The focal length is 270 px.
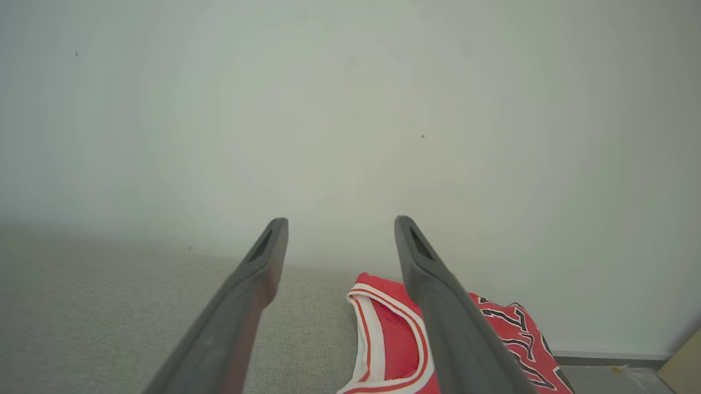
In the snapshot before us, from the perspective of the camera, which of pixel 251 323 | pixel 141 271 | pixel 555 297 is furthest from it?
pixel 555 297

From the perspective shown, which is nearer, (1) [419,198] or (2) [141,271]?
(2) [141,271]

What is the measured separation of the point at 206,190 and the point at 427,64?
437 mm

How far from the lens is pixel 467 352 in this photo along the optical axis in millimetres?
61

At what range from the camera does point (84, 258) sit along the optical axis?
334mm

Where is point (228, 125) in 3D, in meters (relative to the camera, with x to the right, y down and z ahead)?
(-0.202, -0.154, 0.448)

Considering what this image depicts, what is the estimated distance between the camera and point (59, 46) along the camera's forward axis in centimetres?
39.3

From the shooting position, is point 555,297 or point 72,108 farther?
point 555,297

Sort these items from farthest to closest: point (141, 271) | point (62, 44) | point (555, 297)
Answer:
point (555, 297)
point (62, 44)
point (141, 271)

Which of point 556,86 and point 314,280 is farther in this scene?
point 556,86

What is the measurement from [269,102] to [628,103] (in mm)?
626

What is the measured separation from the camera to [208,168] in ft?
1.559

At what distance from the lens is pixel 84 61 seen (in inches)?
15.87

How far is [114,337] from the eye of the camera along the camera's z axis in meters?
0.239

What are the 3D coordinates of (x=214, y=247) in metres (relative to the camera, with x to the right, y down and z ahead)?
(-0.270, 0.058, 0.535)

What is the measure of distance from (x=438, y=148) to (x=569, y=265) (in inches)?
16.00

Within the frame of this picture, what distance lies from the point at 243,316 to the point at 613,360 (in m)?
1.051

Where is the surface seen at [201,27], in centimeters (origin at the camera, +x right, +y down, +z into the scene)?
(-22.0, -28.5, 39.2)

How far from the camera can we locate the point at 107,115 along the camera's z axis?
17.16 inches

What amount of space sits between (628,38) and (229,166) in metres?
0.708

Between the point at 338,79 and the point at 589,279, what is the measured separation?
2.242 ft

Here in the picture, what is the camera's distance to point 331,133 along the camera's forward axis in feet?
1.504

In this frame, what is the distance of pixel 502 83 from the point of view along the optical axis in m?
0.437
